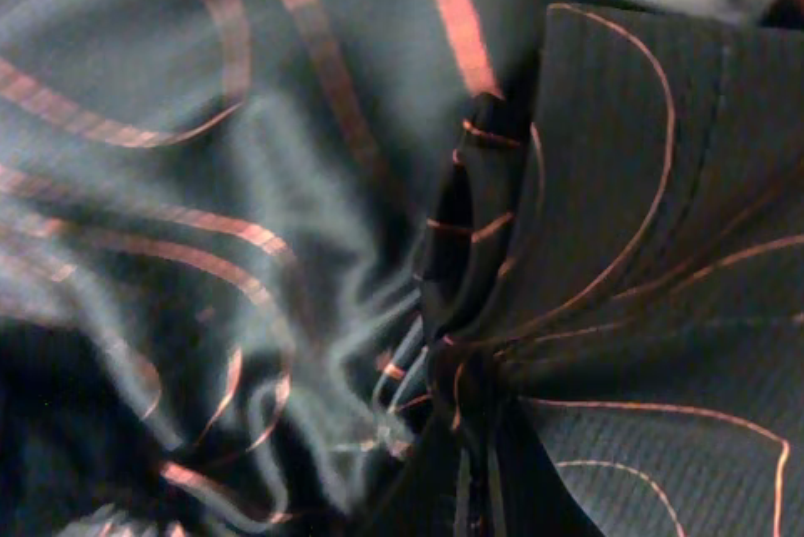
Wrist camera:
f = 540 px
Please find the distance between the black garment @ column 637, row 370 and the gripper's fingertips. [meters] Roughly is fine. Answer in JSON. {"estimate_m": 0.03}
